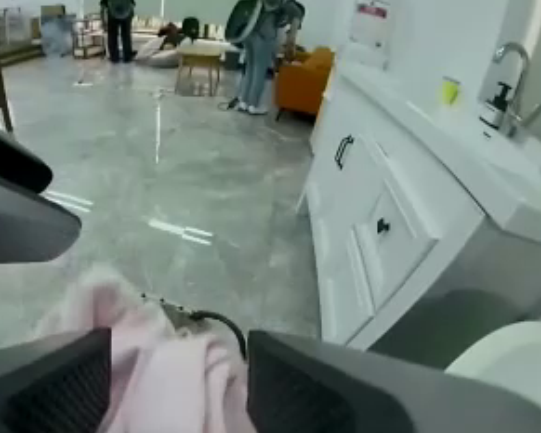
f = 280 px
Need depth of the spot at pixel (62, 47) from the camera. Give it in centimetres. Somewhere near 349.6 centimetres.
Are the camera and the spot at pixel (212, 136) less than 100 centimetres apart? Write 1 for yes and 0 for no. 0
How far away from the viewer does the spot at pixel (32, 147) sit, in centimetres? Roughly 144.5 centimetres.
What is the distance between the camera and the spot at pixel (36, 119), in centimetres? I'd estimate 175.2 centimetres.
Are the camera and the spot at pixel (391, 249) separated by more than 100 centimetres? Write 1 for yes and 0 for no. 0
